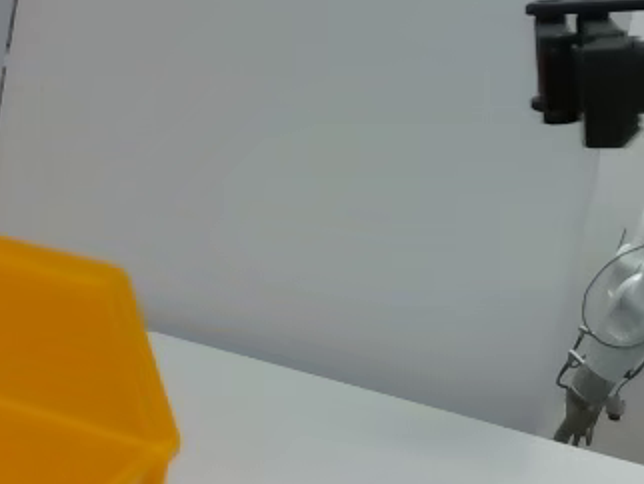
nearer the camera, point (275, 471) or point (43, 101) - point (275, 471)
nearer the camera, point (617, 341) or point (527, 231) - point (527, 231)
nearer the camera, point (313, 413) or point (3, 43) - point (313, 413)
